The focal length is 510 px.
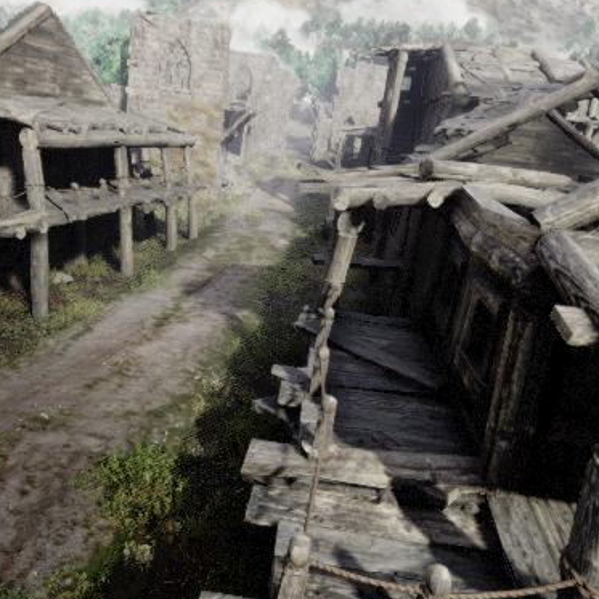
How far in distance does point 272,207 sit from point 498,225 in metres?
27.5

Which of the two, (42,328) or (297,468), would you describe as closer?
(297,468)

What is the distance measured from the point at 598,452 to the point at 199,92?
107 ft

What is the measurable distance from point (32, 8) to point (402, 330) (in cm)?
1610

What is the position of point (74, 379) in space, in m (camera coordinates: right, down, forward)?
(-4.75, 1.62, 11.42)

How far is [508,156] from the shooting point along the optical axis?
18.6 m

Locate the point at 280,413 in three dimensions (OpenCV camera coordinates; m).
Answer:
(-0.27, 1.67, 8.08)

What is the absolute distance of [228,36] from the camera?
31.7 meters

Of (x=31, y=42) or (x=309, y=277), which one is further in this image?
(x=309, y=277)

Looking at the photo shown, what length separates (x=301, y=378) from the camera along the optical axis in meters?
8.55

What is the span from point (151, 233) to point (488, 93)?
17034mm

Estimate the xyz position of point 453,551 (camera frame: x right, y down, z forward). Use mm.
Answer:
(1653, 2630, 5763)

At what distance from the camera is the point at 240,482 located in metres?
9.17

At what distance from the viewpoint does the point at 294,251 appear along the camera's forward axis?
25.3 metres

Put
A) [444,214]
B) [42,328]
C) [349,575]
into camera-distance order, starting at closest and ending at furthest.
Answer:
1. [349,575]
2. [444,214]
3. [42,328]

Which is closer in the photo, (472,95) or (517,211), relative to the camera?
(517,211)

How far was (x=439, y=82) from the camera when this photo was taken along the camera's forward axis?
25157mm

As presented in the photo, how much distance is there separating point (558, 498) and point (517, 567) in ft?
4.65

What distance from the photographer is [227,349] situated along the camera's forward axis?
543 inches

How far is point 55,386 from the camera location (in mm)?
11081

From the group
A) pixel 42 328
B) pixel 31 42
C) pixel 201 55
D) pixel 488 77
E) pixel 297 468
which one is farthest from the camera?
pixel 201 55

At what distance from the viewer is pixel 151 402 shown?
1088 cm

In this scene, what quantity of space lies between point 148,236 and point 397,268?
49.5 feet
